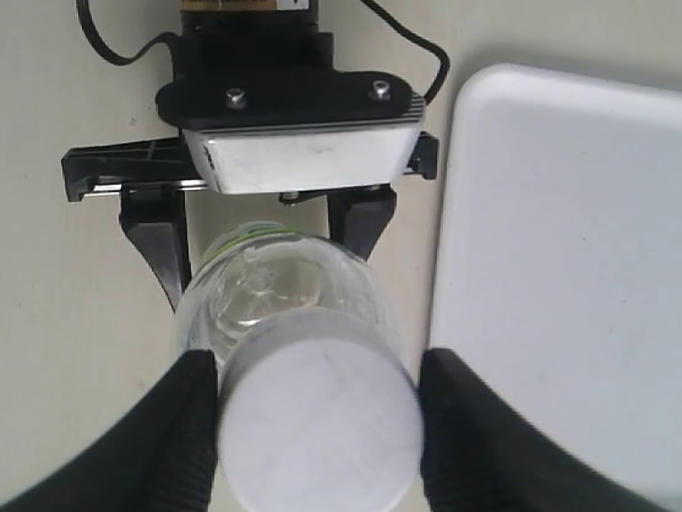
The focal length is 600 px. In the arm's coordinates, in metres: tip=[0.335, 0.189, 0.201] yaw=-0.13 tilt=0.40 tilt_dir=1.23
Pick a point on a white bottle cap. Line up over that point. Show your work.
White bottle cap: pixel (310, 401)
Where the gripper would land: (273, 298)
Error right in the image ≈ -0.005 m (as if seen from straight overhead; perspective puts the point's pixel right of the landing spot)
Error up in the image ≈ 0.004 m
Image right, in the arm's axes = (cos(yaw), sin(yaw)) = (cos(-0.13), sin(-0.13)) = (0.992, -0.130)
Image up, in the arm's axes = (-sin(yaw), cos(yaw)) = (0.130, 0.992)
Move = error right × image right + error up × image up = -0.005 × (0.992, -0.130) + 0.004 × (0.130, 0.992) = (-0.004, 0.005) m
New position = tip + move = (0.335, 0.189) + (-0.004, 0.005) = (0.331, 0.194) m
Length of the move = √((-0.004)² + 0.005²) = 0.006 m
Lined up before the move (within 0.02 m)? 0.006 < 0.02, so yes
